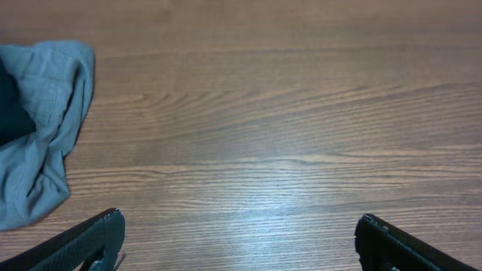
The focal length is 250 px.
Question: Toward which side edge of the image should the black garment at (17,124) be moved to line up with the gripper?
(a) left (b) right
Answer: (b) right

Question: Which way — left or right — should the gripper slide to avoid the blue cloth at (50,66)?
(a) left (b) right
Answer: (b) right

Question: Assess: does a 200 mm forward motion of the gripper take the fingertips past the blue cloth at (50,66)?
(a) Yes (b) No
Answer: (b) No

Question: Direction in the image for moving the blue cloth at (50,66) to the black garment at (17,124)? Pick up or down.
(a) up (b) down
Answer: (b) down

